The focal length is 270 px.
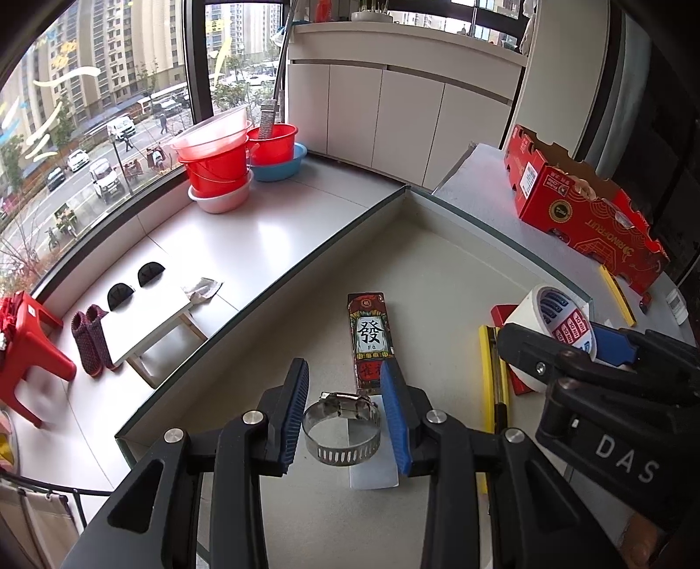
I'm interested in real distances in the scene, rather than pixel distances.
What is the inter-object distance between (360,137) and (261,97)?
26.55 inches

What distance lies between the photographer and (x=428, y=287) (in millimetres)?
197

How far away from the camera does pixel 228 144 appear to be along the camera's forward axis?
0.89m

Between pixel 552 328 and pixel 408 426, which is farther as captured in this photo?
pixel 552 328

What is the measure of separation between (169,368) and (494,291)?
83.8 cm

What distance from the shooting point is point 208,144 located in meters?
0.83

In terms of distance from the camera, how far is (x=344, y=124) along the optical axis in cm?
116.9

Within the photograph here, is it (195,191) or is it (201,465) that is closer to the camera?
(201,465)

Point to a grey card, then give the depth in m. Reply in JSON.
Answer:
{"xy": [375, 473], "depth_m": 0.109}

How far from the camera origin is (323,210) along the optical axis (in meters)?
1.15

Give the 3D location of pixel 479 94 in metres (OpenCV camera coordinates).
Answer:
(0.533, -0.803, 0.726)

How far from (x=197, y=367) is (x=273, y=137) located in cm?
143.0

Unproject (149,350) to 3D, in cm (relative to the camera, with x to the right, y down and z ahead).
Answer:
(-63.1, 16.8, 69.7)

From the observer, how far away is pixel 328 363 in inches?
6.11

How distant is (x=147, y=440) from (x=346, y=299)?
0.511ft

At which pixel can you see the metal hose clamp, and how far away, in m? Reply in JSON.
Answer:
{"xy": [342, 429], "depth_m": 0.118}

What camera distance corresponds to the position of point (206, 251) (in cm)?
97.0

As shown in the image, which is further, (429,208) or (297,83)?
(297,83)

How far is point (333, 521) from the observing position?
3.99 inches
